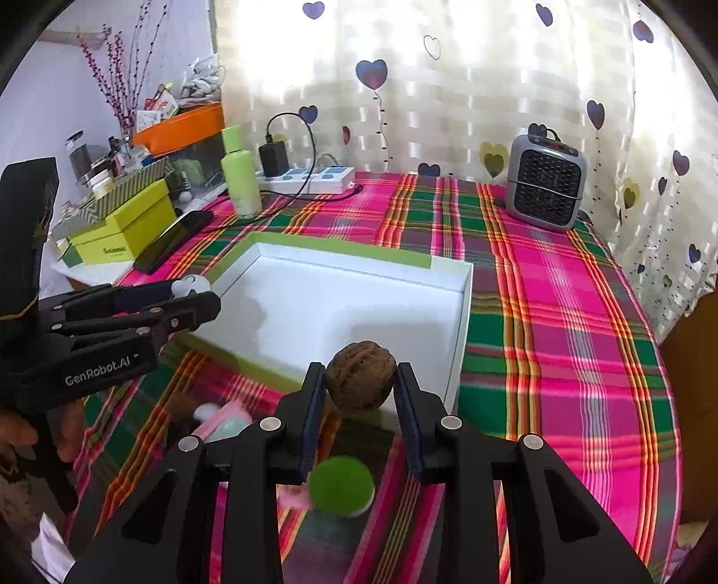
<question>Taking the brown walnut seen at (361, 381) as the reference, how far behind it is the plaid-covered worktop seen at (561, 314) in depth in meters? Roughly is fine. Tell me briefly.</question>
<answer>0.12 m.</answer>
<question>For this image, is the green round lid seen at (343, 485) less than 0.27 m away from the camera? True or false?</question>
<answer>True.</answer>
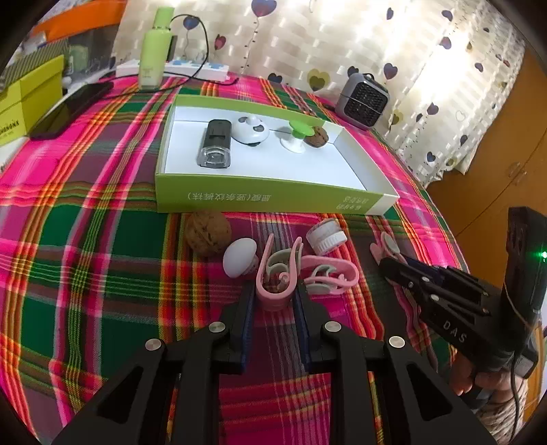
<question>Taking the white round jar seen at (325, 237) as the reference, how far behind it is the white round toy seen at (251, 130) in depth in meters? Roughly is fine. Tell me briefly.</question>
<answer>0.06 m.</answer>
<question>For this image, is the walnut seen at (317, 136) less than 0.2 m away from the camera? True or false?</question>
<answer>False.</answer>
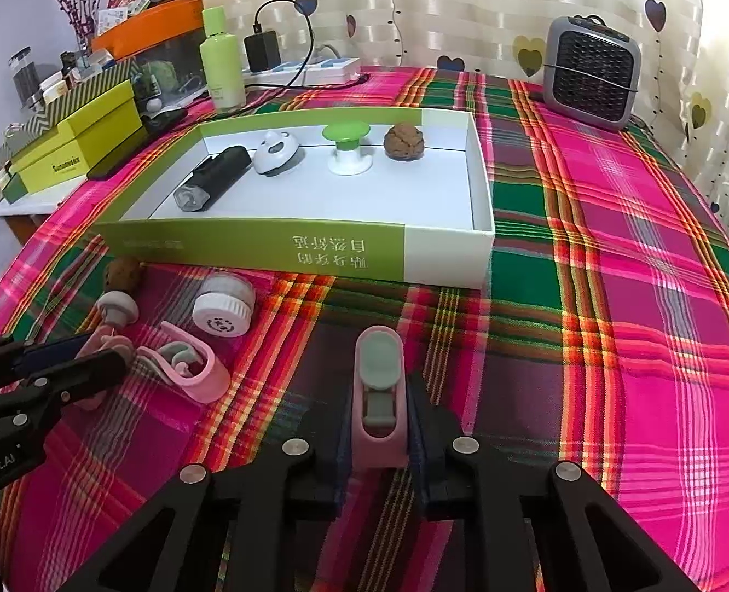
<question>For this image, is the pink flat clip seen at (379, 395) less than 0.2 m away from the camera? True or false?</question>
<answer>True.</answer>
